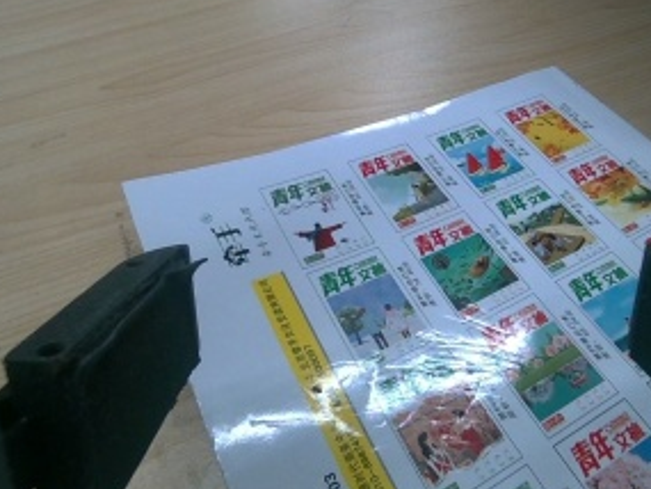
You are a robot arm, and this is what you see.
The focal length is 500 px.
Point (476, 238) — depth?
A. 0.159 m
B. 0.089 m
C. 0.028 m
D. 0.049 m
A.
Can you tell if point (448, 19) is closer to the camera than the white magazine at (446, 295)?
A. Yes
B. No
B.
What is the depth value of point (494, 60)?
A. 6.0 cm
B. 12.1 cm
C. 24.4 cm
C.
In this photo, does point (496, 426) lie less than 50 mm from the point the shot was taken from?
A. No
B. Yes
A.
